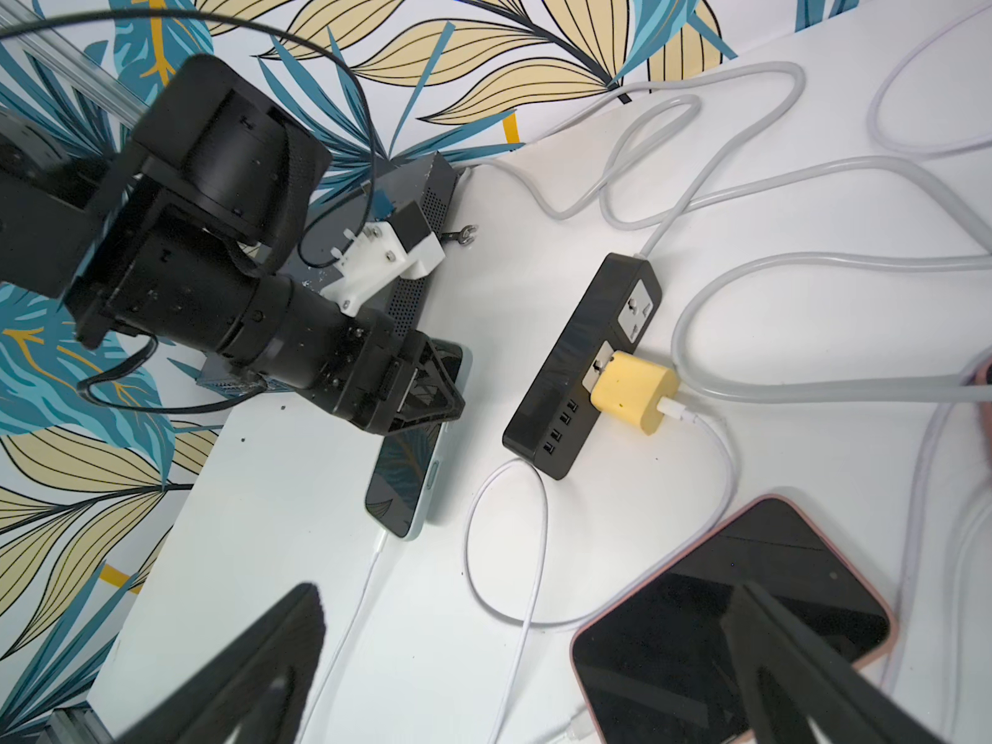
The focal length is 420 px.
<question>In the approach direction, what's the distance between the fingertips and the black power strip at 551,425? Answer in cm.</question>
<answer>~16.9 centimetres</answer>
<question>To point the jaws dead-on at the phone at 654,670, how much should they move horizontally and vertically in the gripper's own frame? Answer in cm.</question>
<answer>Right 6.7 centimetres; down 14.2 centimetres</answer>
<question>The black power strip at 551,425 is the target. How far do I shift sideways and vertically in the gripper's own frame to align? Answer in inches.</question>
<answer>Right 0.7 inches; down 2.7 inches</answer>
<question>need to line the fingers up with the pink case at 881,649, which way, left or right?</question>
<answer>Right</answer>
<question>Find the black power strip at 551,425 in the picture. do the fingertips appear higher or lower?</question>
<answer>Lower</answer>
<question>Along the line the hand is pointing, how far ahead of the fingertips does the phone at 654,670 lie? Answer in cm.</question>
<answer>~6.7 centimetres</answer>
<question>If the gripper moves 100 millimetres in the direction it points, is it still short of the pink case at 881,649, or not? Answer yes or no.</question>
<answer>No</answer>
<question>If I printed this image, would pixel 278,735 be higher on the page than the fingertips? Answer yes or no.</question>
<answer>No</answer>
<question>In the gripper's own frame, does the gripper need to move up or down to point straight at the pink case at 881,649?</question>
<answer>Down</answer>
